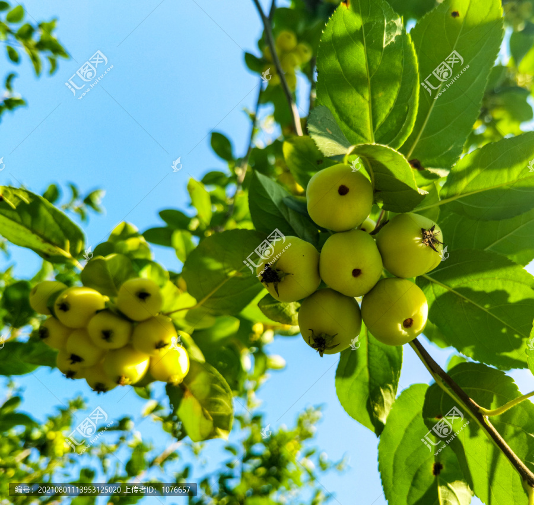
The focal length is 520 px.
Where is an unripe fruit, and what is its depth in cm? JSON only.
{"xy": [410, 245], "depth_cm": 17.2}
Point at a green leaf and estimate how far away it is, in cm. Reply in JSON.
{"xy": [369, 380], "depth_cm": 21.0}
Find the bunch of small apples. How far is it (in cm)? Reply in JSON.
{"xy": [354, 267], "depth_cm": 16.9}
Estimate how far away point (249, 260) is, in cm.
19.6
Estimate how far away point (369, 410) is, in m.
0.206
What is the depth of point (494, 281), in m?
0.195
